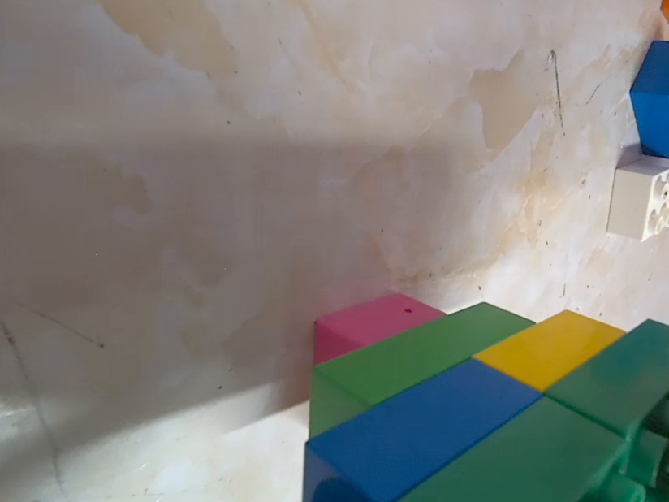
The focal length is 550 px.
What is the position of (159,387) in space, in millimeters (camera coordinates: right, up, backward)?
(-34, -26, -117)

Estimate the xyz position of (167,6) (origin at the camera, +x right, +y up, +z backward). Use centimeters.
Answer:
(-2.8, 4.0, -10.0)

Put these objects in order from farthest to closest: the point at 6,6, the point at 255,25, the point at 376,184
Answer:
the point at 376,184
the point at 255,25
the point at 6,6

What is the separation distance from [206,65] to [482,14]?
0.295ft

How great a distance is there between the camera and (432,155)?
15.6 cm

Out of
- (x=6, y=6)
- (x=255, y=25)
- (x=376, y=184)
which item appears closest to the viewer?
(x=6, y=6)

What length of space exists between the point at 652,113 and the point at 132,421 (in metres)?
0.249

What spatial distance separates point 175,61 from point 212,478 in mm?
85

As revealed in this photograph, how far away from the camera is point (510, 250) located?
0.652ft

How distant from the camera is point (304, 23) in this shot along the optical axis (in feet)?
0.388

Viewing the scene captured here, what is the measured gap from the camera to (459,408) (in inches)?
4.03

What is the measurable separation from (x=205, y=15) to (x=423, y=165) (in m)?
0.072

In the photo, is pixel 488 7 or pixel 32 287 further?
pixel 488 7

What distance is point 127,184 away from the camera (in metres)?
0.103

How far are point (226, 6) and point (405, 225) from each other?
0.239 ft

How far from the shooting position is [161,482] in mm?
123

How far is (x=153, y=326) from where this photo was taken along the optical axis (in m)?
0.114

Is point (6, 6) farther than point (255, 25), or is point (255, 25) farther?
point (255, 25)

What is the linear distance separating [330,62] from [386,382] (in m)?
0.068

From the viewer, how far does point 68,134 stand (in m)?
0.096

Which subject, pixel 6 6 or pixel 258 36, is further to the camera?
pixel 258 36

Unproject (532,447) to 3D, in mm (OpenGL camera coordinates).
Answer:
(35, -32, -90)

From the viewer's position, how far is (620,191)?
251mm
